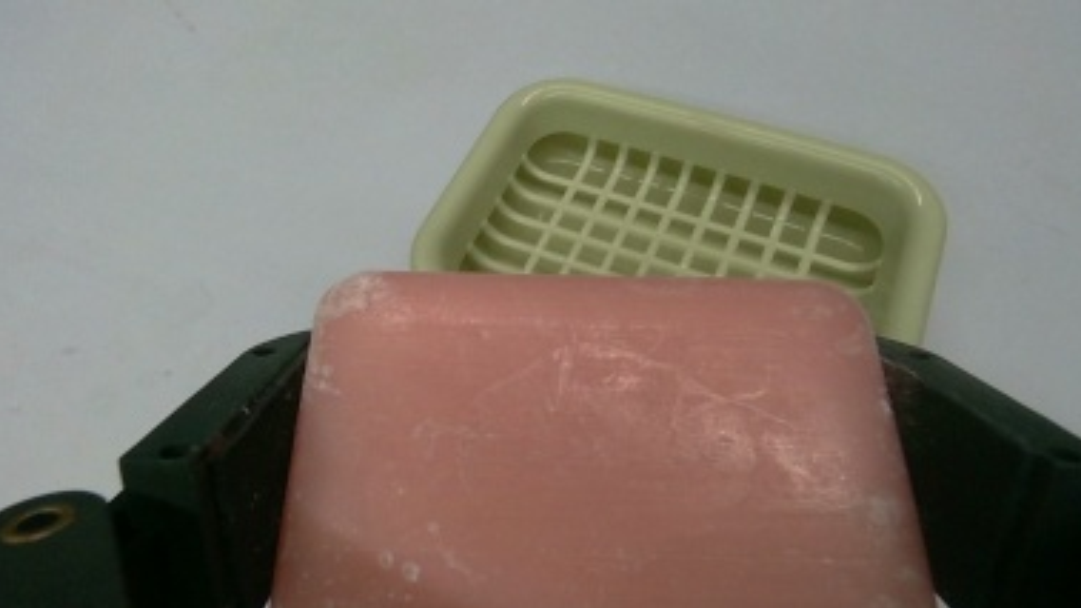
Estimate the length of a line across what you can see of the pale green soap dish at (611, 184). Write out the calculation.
Physical size ≈ 12.2 cm
Opposite edges: (460, 170), (942, 241)
Size in pixels = √((942 - 460)² + (241 - 170)²) = 487 px
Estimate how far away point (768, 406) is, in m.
0.07
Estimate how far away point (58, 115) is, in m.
0.25
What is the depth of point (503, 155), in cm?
17.7
